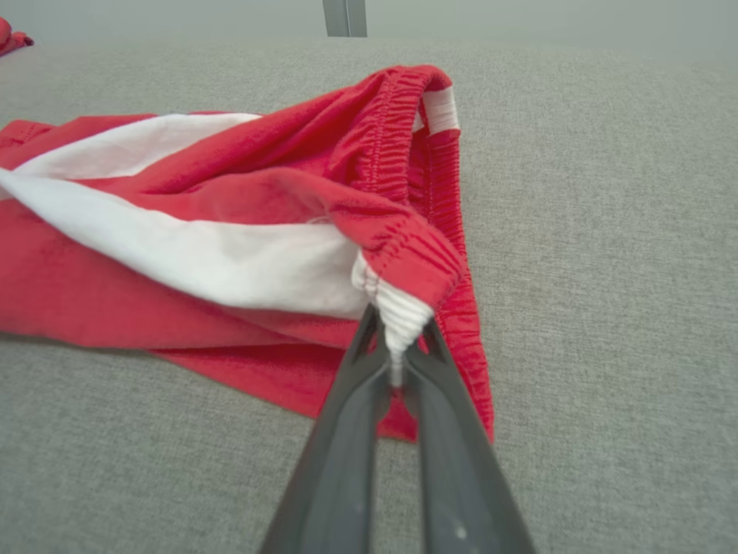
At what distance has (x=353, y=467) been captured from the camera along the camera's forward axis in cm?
6.0

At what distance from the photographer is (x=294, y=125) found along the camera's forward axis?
0.165m

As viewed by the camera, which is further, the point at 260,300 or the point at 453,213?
the point at 453,213

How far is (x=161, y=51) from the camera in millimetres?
359

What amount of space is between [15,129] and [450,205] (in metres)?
0.292

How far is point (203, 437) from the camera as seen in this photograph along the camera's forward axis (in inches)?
5.47

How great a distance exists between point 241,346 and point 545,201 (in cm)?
15.8

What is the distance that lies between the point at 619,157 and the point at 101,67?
43.1 centimetres

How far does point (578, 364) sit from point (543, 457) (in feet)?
0.124

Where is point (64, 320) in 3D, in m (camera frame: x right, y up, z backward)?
(-0.122, -0.017, -0.152)

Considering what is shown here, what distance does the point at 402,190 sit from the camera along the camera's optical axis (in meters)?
0.147

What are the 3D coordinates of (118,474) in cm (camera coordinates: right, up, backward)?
(-9.0, -7.1, -13.6)

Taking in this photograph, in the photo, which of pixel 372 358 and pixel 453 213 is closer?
pixel 372 358

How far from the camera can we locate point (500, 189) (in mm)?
195

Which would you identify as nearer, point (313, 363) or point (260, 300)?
point (260, 300)

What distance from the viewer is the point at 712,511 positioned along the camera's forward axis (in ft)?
0.363

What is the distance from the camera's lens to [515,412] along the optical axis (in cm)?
13.3

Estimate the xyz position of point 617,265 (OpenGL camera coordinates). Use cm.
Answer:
(11.0, 0.5, -16.3)

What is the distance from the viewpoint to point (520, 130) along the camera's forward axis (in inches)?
8.94

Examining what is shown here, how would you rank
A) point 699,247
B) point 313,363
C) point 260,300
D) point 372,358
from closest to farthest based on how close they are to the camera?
point 372,358 → point 260,300 → point 313,363 → point 699,247

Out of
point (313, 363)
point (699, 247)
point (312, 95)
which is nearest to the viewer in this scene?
point (313, 363)

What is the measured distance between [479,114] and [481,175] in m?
0.063

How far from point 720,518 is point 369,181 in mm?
162
